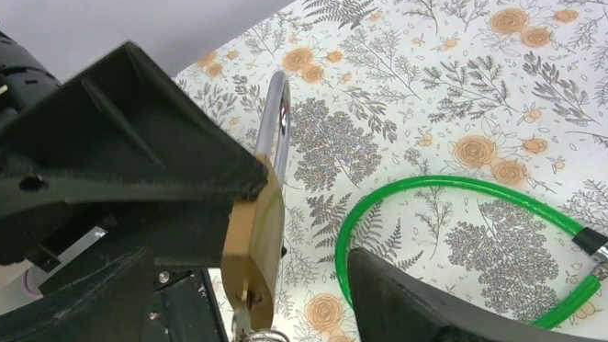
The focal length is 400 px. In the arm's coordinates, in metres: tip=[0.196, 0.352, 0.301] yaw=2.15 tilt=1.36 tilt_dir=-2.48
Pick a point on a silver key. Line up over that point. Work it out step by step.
Silver key: pixel (240, 329)
Going straight down, the gripper lands at: (250, 255)
Error right in the picture ≈ -0.007 m
Error up in the picture ≈ -0.025 m
Picture right, in the arm's axes = (cos(yaw), sin(yaw)) = (cos(2.15), sin(2.15)) = (-0.547, 0.837)
Picture up, in the arm's axes = (-sin(yaw), cos(yaw)) = (-0.837, -0.547)
Move = error right × picture right + error up × picture up = -0.007 × (-0.547, 0.837) + (-0.025) × (-0.837, -0.547) = (0.025, 0.008) m
Goal = tip + move = (0.196, 0.352) + (0.025, 0.008) = (0.221, 0.360) m
Length of the move = √(0.025² + 0.008²) = 0.026 m
Lined up before the move (within 0.02 m)? 0.026 ≥ 0.02, so no
